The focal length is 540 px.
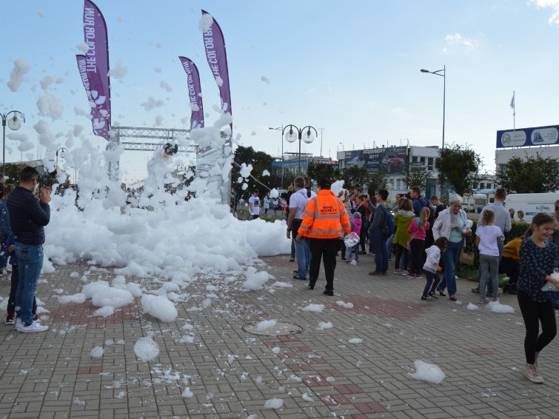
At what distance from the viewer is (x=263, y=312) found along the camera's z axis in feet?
25.0

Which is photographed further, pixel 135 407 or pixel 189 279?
pixel 189 279

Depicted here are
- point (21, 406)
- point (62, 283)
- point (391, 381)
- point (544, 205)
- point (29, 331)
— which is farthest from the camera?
point (544, 205)

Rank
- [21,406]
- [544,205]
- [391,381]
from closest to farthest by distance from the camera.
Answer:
[21,406] → [391,381] → [544,205]

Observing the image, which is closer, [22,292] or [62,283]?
[22,292]

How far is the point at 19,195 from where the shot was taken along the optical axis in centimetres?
611

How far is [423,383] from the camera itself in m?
4.99

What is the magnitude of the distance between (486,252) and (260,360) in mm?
4938

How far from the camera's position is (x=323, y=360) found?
5.50 m

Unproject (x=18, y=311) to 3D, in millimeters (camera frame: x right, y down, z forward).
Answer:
(-3023, 1178, 6260)

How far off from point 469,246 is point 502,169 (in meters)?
39.8

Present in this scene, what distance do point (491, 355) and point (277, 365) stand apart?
2.48 m

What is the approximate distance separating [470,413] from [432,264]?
4.61 metres

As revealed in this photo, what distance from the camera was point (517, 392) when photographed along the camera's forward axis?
4.86m

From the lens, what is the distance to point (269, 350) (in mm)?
5766

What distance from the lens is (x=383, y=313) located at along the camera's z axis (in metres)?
7.85

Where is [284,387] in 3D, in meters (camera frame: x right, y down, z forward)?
(0.05, 1.55, 4.73)

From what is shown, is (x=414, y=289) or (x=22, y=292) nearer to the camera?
(x=22, y=292)

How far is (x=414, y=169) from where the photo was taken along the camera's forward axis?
48.8m

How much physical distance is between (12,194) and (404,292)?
6.62 m

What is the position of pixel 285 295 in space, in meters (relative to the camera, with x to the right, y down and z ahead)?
(0.10, 1.41, 8.84)

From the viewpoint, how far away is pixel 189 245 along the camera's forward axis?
39.4 ft

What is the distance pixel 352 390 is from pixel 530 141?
5712 centimetres
